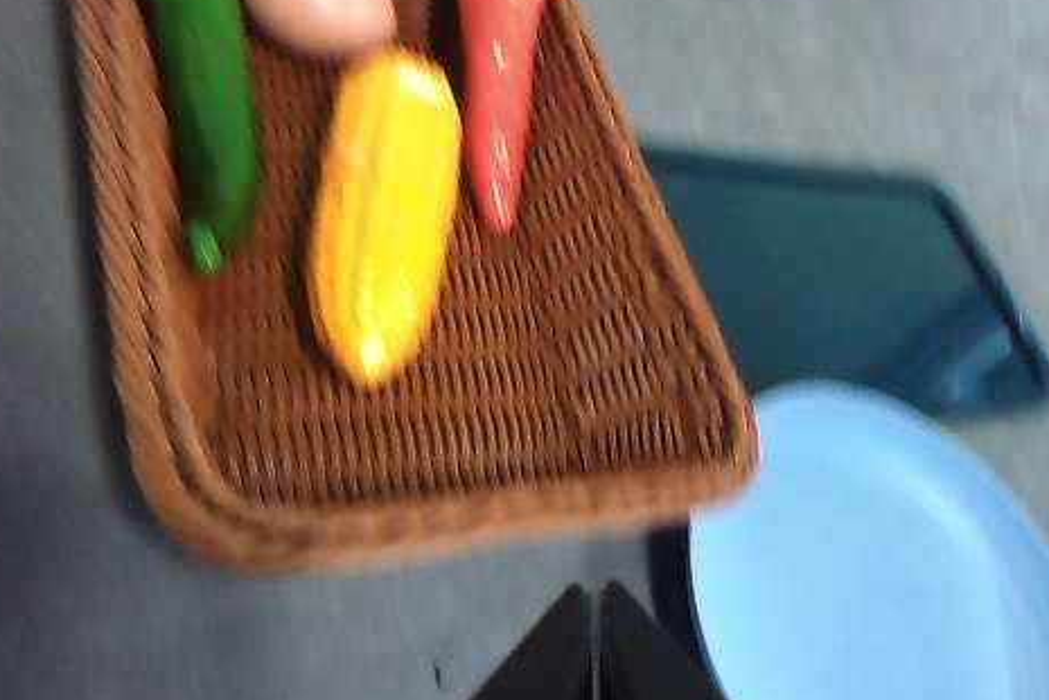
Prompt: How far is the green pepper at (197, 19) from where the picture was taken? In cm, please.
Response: 35.8

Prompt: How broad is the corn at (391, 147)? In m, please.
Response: 0.045

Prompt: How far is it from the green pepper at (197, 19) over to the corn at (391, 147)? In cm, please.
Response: 8.4

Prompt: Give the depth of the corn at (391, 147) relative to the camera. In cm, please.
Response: 34.8

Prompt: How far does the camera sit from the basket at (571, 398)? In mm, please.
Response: 388

